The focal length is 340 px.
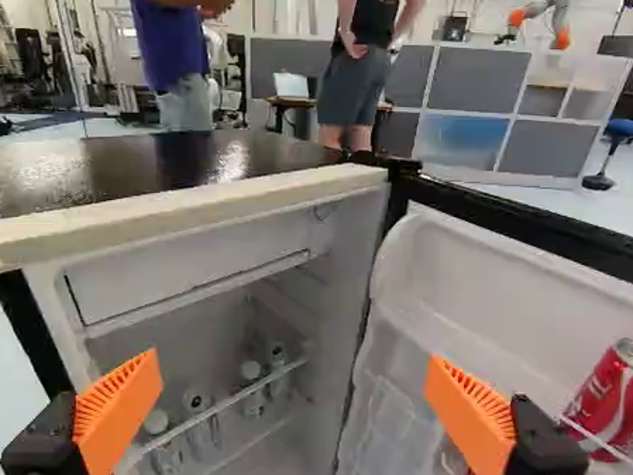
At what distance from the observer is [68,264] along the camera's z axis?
0.250m

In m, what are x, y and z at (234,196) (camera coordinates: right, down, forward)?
(-0.080, -0.039, 0.333)

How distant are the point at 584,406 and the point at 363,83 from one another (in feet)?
6.275

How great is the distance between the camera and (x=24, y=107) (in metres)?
5.985

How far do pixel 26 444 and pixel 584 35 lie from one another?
9.536m

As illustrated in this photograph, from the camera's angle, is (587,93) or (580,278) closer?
(580,278)

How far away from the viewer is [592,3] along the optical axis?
6.946 meters

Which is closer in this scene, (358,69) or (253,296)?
(253,296)

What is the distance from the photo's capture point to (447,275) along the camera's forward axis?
44.0 cm

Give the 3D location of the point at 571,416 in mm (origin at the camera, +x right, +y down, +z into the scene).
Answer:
(236, 166, 303)

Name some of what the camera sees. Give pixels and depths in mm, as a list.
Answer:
- open fridge (186, 216): 303 mm
- door (481, 274): 404 mm

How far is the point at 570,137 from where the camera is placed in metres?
3.550

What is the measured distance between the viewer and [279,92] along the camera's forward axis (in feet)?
10.014

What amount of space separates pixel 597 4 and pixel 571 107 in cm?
538.6

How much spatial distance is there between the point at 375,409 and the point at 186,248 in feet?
1.246

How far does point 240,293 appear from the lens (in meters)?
0.829

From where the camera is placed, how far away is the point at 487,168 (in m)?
3.705
